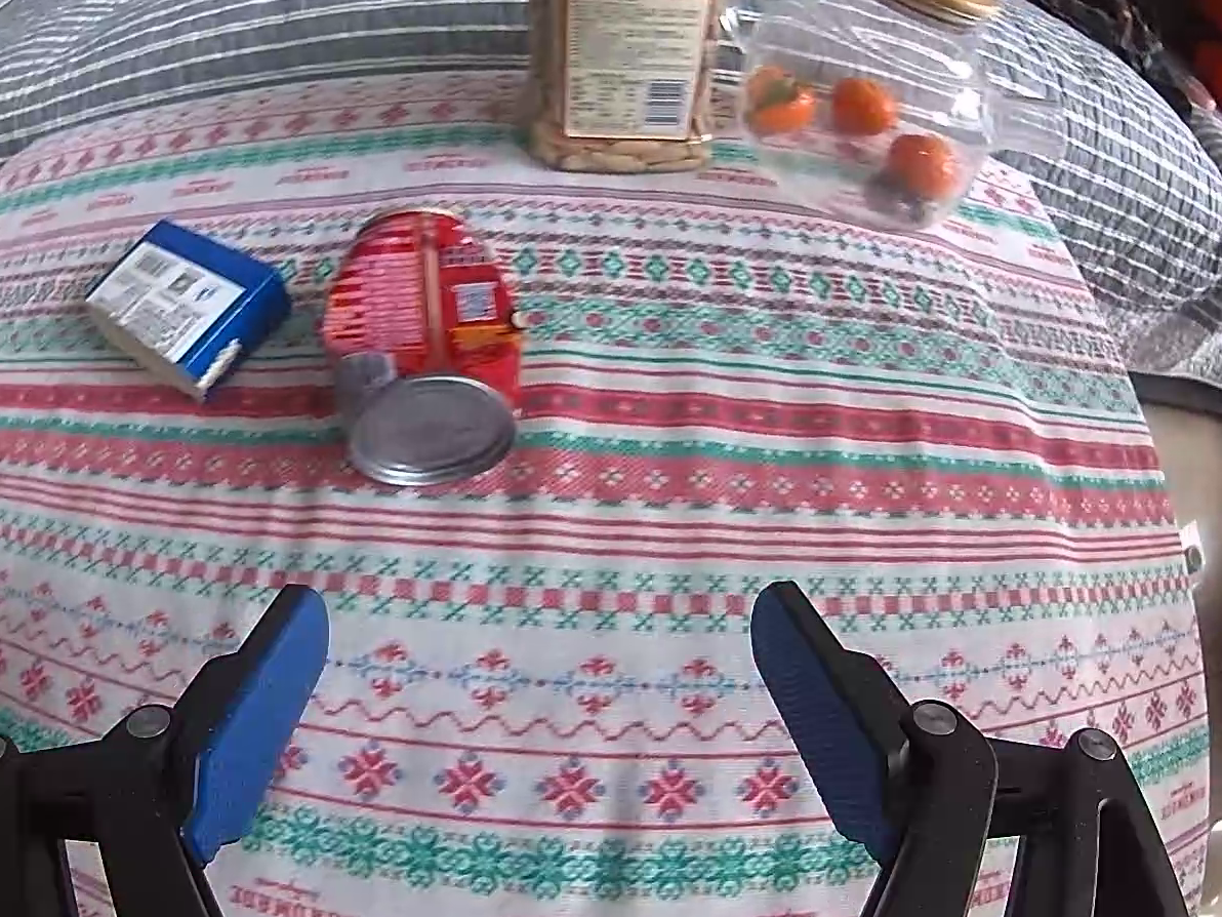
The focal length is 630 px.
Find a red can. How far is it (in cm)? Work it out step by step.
Pixel: (420, 329)
Endpoints: (394, 210), (454, 479)
Span in pixels = sqrt((454 - 394)^2 + (479 - 210)^2) = 276 px
True span: about 9.2 cm
Distance from the camera = focal length * true span / span in pixels = 630 * 9.2 / 276 = 21.0 cm
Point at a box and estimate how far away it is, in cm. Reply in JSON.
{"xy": [180, 302], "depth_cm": 21.7}
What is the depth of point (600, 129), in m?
0.265
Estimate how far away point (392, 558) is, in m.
0.188
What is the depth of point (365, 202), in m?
0.280
